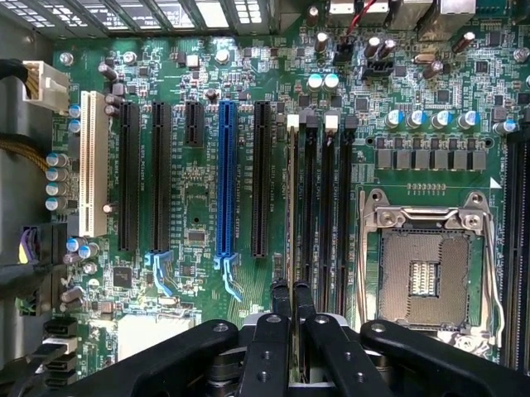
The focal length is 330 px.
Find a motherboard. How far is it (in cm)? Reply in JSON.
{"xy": [234, 165], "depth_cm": 19.5}
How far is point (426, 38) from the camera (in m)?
0.184
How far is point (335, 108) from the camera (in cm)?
19.2
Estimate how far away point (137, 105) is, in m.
0.198
